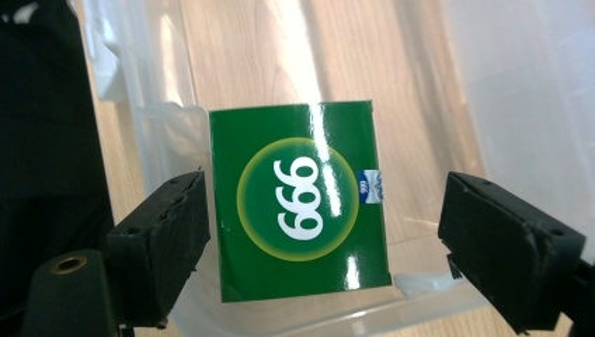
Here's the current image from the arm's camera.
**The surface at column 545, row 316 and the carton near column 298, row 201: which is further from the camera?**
the carton near column 298, row 201

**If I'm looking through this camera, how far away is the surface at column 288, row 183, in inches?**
5.1 in

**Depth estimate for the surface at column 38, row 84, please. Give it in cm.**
22.6 cm

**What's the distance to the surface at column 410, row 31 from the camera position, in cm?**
23.8 cm

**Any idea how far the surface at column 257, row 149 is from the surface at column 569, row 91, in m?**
0.274 m

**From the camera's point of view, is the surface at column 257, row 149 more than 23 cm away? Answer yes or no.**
no

